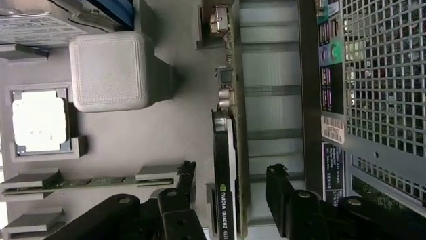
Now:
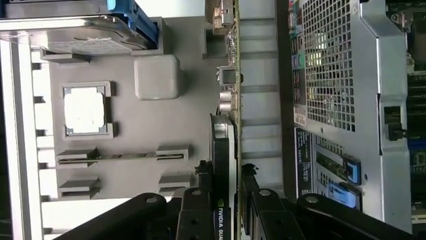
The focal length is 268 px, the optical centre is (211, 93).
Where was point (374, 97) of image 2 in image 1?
out of view
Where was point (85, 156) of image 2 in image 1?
[40, 183]
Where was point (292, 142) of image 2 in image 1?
[319, 162]
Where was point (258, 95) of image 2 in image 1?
[272, 99]
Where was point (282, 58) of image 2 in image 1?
[305, 51]
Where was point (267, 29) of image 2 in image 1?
[286, 12]
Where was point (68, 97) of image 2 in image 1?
[18, 104]
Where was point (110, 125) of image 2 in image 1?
[75, 140]
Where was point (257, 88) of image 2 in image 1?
[270, 90]
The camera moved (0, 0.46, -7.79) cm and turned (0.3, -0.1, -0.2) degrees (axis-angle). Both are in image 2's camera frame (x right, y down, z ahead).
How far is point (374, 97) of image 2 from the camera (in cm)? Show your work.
Same point in image 1: out of view, so can't triangulate
Estimated depth ~ 15.4 cm
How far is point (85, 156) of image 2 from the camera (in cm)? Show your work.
Same point in image 1: (40, 183)
Lens distortion: small
Without the rotation = (40, 183) rotated by (-0.3, 0.1, 0.2) degrees = (40, 184)
Parallax in x = 40 - 85 = -45 px
Pixels from centre = 40 - 211 = -171 px
Depth = (focal length * move right - pixels from centre * move ahead) / parallax = (268 * 0 - (-171) * (-7.79)) / (-45) = (0 - 1332.09) / (-45) = -1332.09 / (-45) = 29.6 cm
